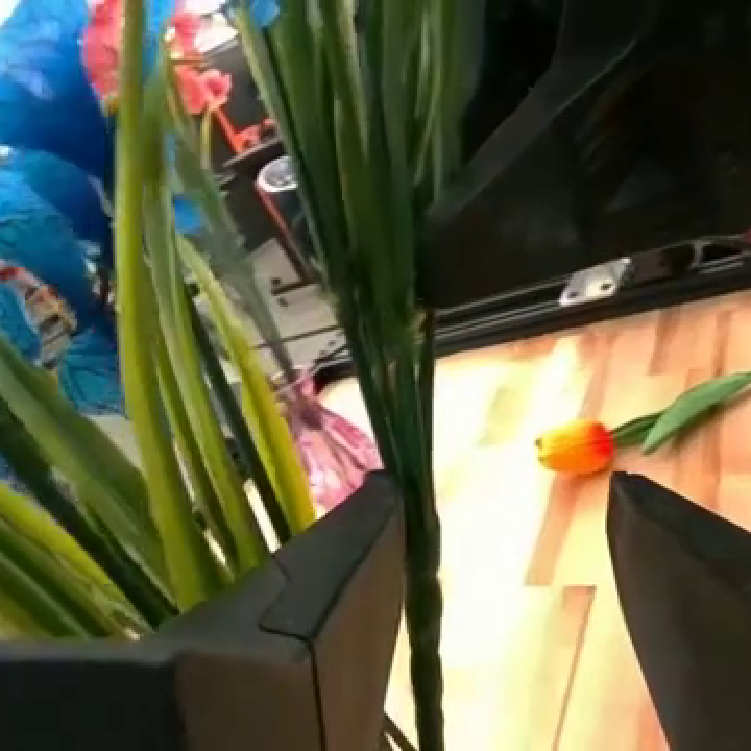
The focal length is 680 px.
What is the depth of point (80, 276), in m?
0.109
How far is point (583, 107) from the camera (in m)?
0.113
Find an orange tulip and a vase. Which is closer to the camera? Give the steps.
Orange tulip: pixel (574, 447), depth ≈ 39.9 cm
Vase: pixel (338, 449), depth ≈ 46.9 cm
Compare the depths: 39.9 < 46.9
Closer to the camera: orange tulip
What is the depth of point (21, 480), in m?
0.105
